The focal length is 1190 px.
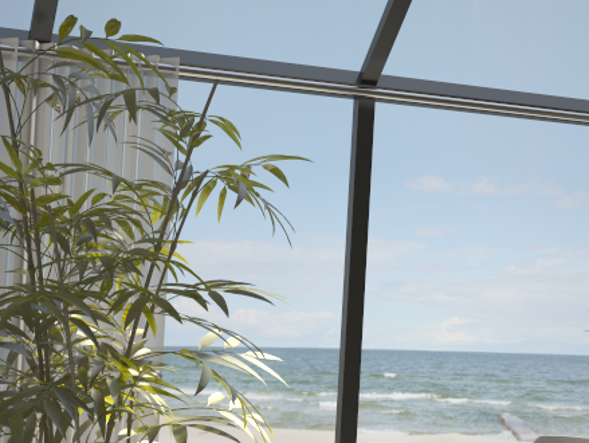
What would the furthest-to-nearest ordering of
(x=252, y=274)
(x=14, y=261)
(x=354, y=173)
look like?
(x=252, y=274)
(x=354, y=173)
(x=14, y=261)

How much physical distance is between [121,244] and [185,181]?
169 mm

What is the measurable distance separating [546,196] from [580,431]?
319 centimetres

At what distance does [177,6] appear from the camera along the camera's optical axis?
15220 millimetres

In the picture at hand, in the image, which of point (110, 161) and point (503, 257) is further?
point (503, 257)

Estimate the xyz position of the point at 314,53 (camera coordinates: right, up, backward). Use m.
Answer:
(0.27, 2.19, -15.56)

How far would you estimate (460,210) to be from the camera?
1571cm

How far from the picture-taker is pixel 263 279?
50.5 ft

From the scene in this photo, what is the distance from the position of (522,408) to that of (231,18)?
252 inches

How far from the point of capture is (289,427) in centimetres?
1542

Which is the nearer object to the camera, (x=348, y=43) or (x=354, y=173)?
(x=354, y=173)

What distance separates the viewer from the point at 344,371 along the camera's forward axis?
4.93 meters

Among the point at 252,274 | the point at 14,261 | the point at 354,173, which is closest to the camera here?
the point at 14,261

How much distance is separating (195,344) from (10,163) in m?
11.0

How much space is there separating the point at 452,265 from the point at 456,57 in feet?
9.08

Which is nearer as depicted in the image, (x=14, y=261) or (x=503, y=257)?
(x=14, y=261)

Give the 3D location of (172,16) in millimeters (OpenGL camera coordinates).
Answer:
(-1532, 2580, -15199)

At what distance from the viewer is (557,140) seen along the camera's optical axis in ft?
51.8

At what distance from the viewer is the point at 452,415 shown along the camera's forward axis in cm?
1564

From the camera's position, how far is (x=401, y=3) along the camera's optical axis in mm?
4704

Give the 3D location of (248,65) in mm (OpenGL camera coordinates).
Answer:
(-180, 625, -4792)

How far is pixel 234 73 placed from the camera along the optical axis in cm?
463

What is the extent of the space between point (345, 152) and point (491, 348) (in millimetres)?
3255
